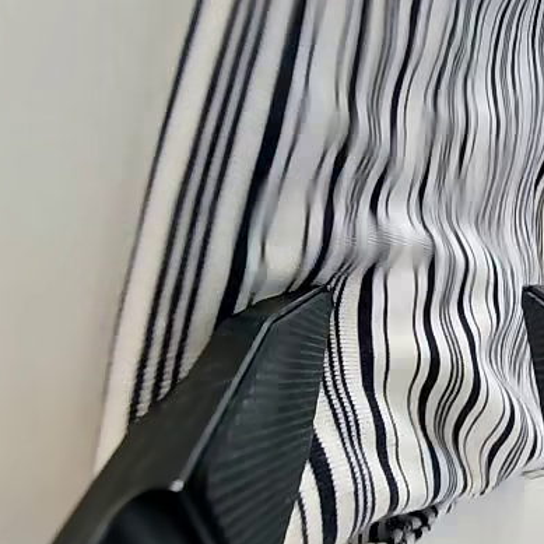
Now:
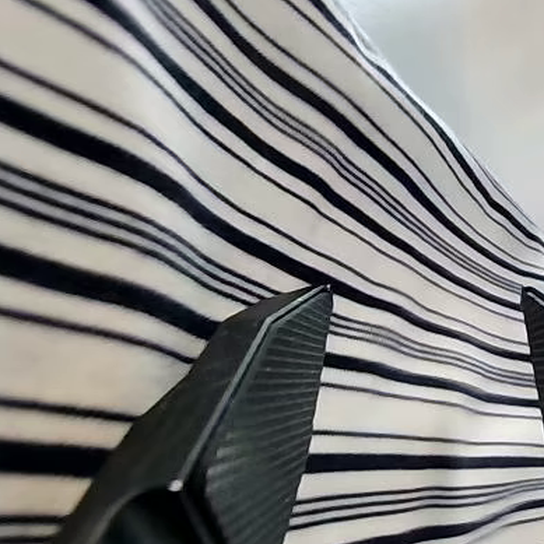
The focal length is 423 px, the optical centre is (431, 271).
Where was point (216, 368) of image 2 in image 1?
on the gripper
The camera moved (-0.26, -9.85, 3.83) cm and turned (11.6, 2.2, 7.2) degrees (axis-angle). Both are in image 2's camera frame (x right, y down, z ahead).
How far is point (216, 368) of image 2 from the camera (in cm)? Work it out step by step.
Match in image 1: it moves with the camera, so can't triangulate
Estimated depth ≈ 6.6 cm
